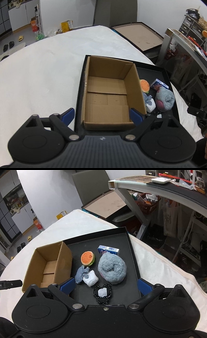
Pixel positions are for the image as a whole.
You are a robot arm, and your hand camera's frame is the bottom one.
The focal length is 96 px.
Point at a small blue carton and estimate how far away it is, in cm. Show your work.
Pixel: (108, 249)
Endpoints: (97, 249), (119, 251)
Size in pixels = √((119 − 97)² + (251 − 249)²) = 22 px
True size ≈ 7.6 cm
Distance from the camera = focal length × true size ÷ size in pixels = 96 × 7.6 ÷ 22 = 33.2 cm
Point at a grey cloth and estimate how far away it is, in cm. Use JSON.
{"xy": [81, 274], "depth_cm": 30.7}
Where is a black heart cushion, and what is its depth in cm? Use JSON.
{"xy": [103, 293], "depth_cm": 26.7}
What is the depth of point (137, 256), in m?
0.33
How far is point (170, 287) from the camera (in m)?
0.24
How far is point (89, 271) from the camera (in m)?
0.34
